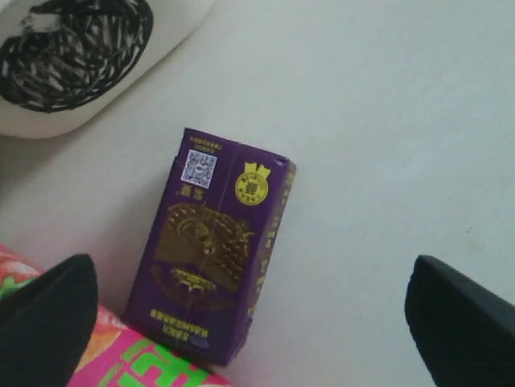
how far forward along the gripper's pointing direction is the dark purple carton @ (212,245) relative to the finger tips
3.8cm ahead.
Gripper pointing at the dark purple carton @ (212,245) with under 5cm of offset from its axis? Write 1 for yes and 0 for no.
1
